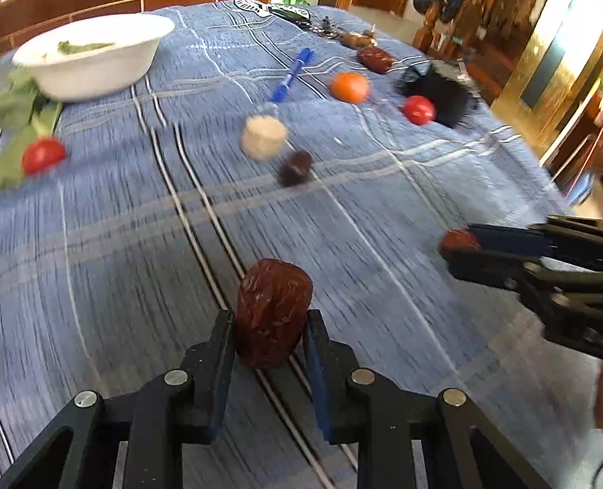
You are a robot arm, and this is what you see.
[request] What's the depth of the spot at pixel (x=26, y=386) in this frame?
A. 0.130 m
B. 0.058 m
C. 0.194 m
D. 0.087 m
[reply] D
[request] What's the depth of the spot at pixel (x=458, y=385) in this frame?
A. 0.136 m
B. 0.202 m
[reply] A
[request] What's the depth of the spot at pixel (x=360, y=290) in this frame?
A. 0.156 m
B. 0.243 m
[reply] A
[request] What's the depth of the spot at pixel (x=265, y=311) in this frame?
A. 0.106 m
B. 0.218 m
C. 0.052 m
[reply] A
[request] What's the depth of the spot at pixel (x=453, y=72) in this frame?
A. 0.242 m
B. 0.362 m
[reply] A
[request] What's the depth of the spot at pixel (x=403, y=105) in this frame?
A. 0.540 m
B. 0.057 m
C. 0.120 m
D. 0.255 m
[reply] D
